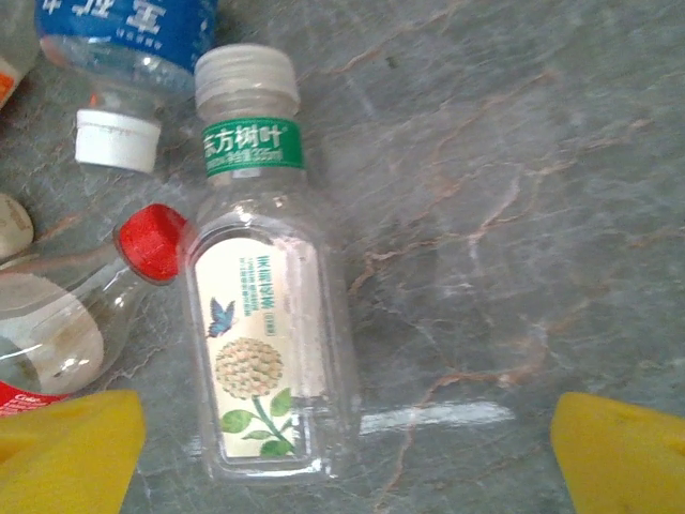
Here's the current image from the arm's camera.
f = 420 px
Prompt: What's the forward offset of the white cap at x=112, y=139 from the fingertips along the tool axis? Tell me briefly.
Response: Something like 0.099 m.

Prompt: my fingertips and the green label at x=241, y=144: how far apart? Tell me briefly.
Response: Roughly 0.104 m.

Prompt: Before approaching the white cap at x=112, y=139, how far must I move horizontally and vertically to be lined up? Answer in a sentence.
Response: Move 0.093 m to the left and 0.041 m up.

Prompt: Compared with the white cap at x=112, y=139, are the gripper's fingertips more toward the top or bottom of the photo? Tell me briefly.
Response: The gripper's fingertips are nearer the bottom of the photo than the white cap at x=112, y=139.

